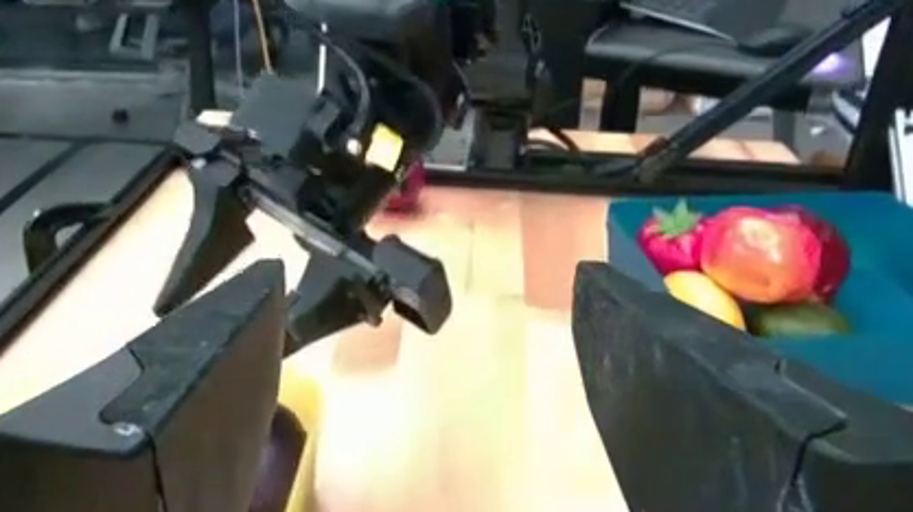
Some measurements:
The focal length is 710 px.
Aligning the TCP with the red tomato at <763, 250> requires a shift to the right.
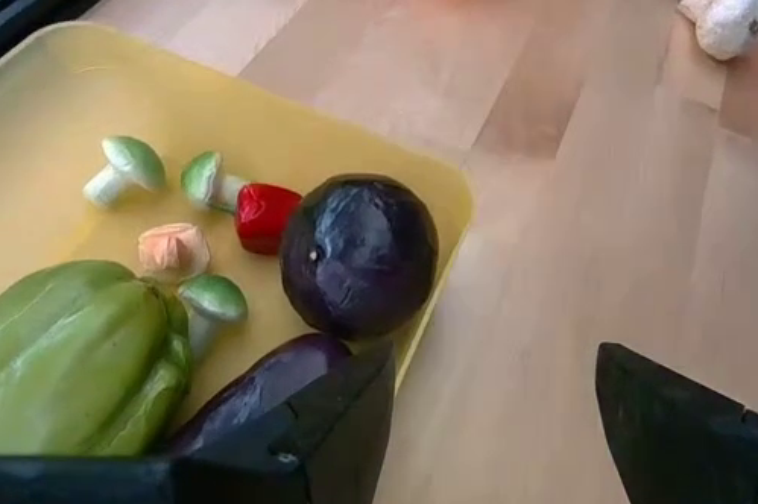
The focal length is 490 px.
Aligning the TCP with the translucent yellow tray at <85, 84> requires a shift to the left.
